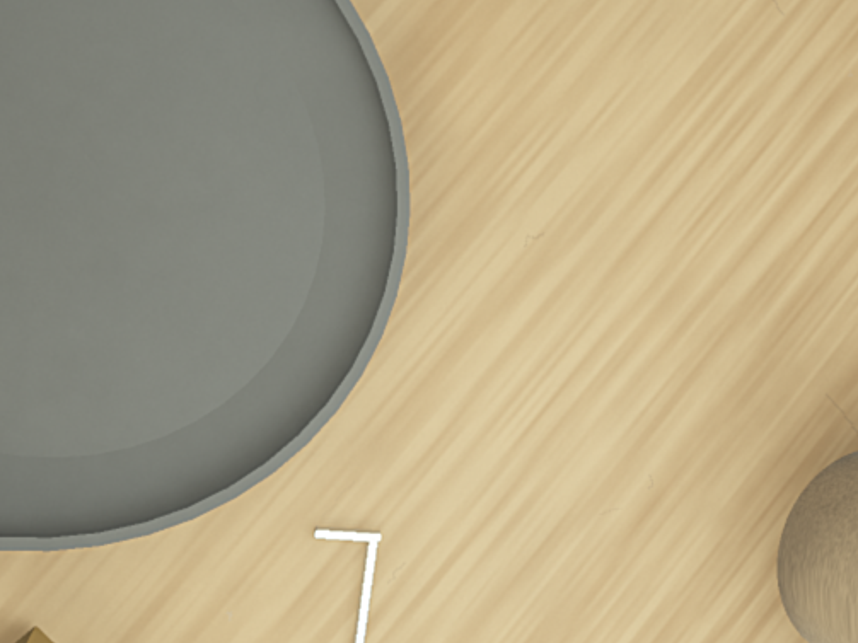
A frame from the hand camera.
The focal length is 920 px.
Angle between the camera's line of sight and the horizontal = 77°
